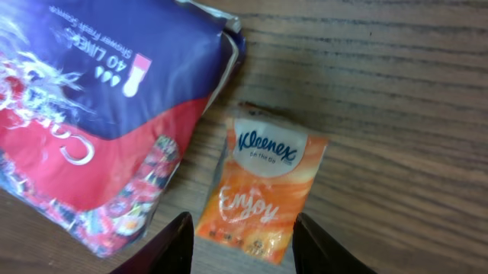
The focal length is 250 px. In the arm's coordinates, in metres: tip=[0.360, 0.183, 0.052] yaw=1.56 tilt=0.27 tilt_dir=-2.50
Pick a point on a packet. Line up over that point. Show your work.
Packet: pixel (273, 151)
Going straight down, the gripper lands at: (250, 195)
Offset right in the picture ≈ 0.010 m
Offset up in the picture ≈ 0.023 m
Picture right, in the arm's axes = (cos(yaw), sin(yaw)) = (cos(1.56), sin(1.56)) = (0.011, 1.000)
Picture up, in the arm's axes = (-sin(yaw), cos(yaw)) = (-1.000, 0.011)
Move = offset right × picture right + offset up × picture up = 0.010 × (0.011, 1.000) + 0.023 × (-1.000, 0.011) = (-0.023, 0.010) m
Goal = tip + move = (0.360, 0.183) + (-0.023, 0.010) = (0.337, 0.193) m
Distance to move = √((-0.023)² + 0.010²) = 0.025 m
Lined up before moving (within 0.02 m)? 0.025 ≥ 0.02, so no
